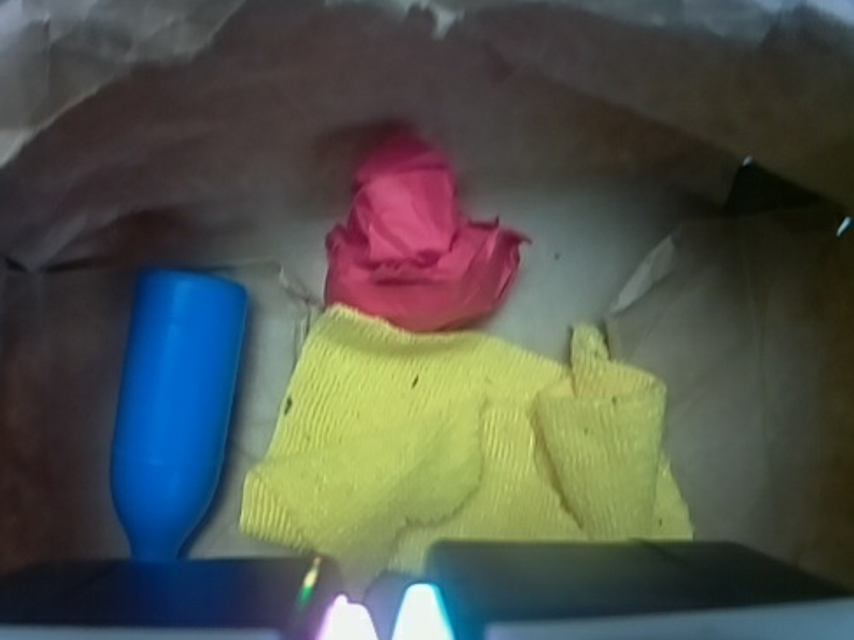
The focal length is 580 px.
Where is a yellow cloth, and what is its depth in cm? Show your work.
Pixel: (413, 441)
Edges: (263, 460), (664, 398)
Span in pixels = sqrt((664 - 263)^2 + (460 - 398)^2) = 406 px
Actual span ≈ 12.5 cm
Depth = focal length * actual span / span in pixels = 580 * 12.5 / 406 = 17.9 cm
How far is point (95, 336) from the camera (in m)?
0.20
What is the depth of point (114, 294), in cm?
19.8
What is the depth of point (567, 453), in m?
0.18
